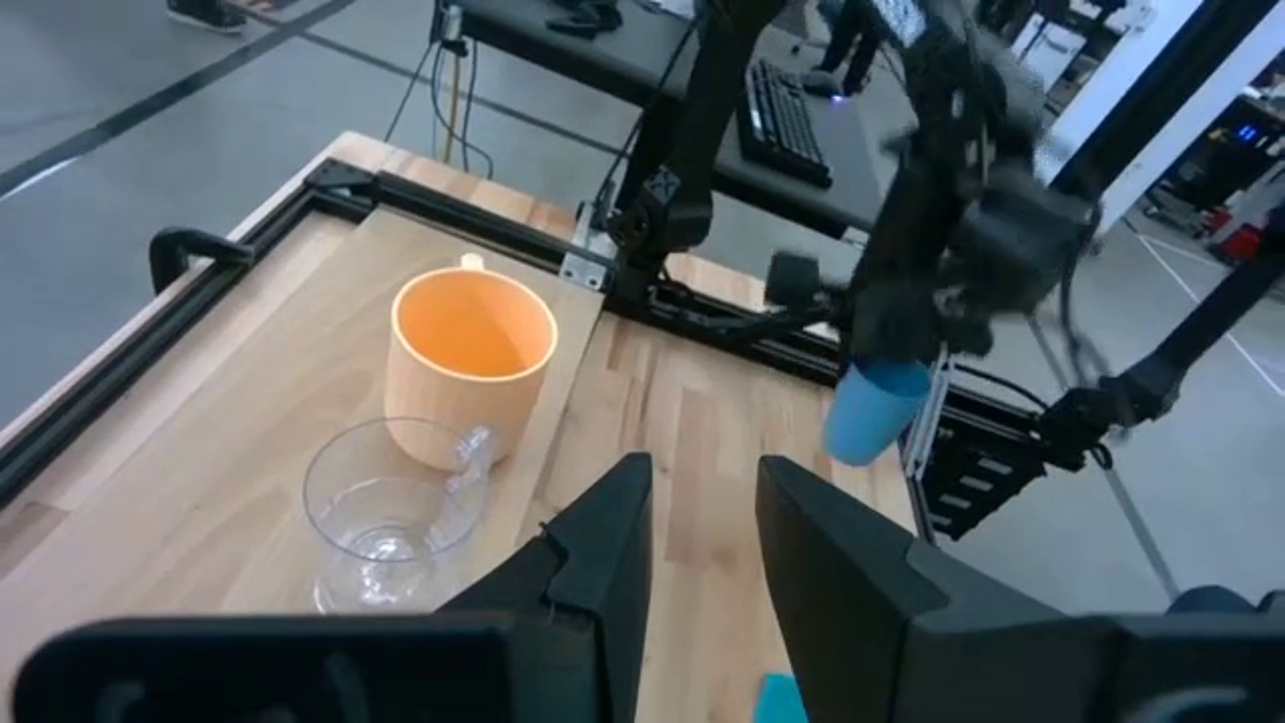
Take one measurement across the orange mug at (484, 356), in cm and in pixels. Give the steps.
True size ≈ 8.2 cm
Edge pixels: (391, 319), (540, 379)
Apparent size = √((540 - 391)² + (379 - 319)²) = 161 px
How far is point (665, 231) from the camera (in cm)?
67.0
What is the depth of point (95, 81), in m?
2.000
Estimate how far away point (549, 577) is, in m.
0.065
